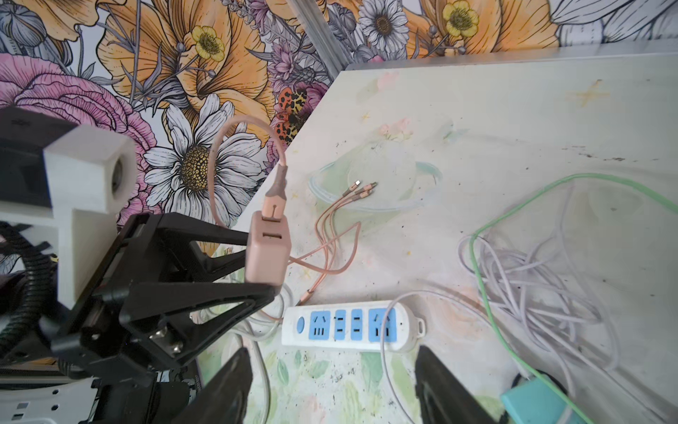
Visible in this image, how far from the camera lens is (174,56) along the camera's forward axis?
0.487 metres

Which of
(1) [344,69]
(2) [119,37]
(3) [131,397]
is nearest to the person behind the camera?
(3) [131,397]

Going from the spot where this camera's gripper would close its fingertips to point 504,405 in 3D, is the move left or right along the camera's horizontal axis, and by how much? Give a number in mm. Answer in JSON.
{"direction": "right", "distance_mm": 141}

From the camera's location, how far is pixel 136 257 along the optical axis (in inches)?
6.00

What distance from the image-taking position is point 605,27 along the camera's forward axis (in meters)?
0.298

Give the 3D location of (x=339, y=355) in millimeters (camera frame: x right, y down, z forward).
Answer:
(9, 165, 317)

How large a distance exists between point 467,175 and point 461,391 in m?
0.307

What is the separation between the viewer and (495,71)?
36.3 cm

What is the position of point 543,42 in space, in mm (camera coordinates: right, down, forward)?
(311, -250, 350)

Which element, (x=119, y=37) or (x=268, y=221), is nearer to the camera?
(x=268, y=221)

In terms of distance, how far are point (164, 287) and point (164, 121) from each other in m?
0.520

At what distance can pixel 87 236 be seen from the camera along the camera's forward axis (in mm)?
126

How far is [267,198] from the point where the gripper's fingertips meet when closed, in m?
0.102

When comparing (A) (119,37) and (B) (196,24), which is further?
(B) (196,24)

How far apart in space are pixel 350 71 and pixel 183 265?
60.7cm

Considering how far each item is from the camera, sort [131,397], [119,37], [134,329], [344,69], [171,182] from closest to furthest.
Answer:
[134,329], [131,397], [119,37], [171,182], [344,69]

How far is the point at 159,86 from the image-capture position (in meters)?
0.490

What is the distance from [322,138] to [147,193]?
0.419m

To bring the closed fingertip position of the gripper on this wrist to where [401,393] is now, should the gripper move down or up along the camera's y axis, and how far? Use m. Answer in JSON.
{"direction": "down", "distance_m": 0.122}

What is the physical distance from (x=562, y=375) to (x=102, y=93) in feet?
2.486

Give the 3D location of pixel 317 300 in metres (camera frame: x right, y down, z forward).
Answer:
(-0.024, 0.112, 0.374)

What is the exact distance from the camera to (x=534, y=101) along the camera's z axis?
1.013ft

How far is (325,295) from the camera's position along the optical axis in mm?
369

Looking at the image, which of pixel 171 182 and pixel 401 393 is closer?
pixel 401 393

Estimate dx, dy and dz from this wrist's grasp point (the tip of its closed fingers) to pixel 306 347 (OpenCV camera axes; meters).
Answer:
(-0.037, 0.119, 0.256)

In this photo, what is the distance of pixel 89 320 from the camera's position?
12.8cm

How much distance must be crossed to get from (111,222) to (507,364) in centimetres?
33.5
